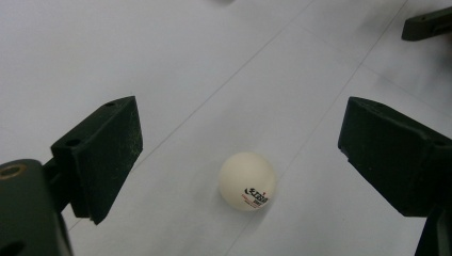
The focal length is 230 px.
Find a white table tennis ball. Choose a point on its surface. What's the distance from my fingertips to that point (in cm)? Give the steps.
Where the fingertips would meet: pixel (236, 117), depth ≈ 10.8 cm
White table tennis ball: pixel (246, 173), depth ≈ 14.7 cm
Forward = object depth - fingertip depth = 14.7 - 10.8 = 3.9 cm
Right of the fingertips ≈ 0.9 cm
Down from the fingertips ≈ 3.3 cm
Total distance = sqrt(forward^2 + right^2 + down^2) = sqrt(3.9^2 + 0.9^2 + 3.3^2) = 5.2 cm
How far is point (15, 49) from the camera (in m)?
0.219
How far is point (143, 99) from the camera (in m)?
0.206
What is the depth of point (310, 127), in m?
0.211
